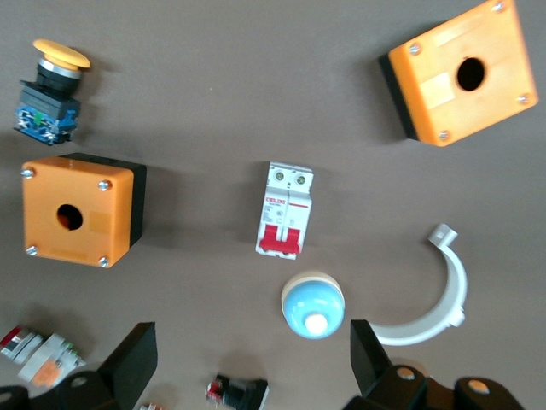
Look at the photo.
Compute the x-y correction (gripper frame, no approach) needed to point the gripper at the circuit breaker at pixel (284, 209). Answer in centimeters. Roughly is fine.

Move the gripper 2 cm to the right and 5 cm up.

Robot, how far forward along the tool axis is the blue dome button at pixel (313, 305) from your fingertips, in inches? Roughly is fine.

Still 6 in.

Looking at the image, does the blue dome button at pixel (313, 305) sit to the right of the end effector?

yep

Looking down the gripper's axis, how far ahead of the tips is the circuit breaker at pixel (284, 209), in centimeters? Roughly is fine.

10 cm forward.

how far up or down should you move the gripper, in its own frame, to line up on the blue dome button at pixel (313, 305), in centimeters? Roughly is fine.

Move 5 cm down.

